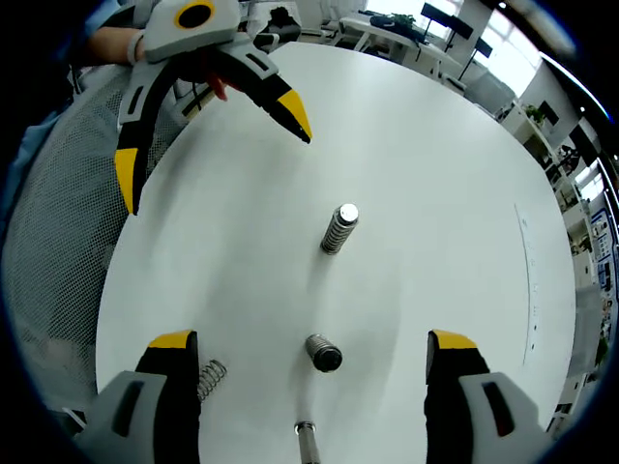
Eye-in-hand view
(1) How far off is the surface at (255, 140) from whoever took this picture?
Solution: It's roughly 210 millimeters from the lens.
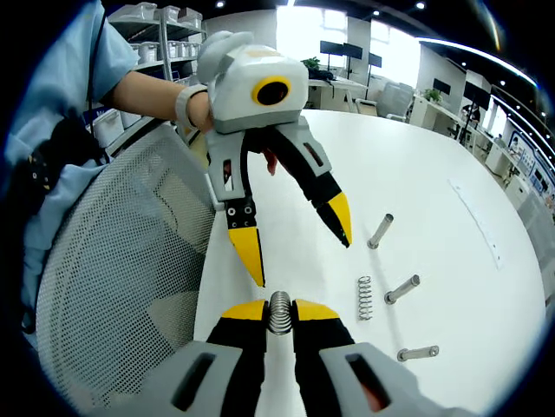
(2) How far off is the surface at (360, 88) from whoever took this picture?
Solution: It's roughly 1628 millimeters from the lens.
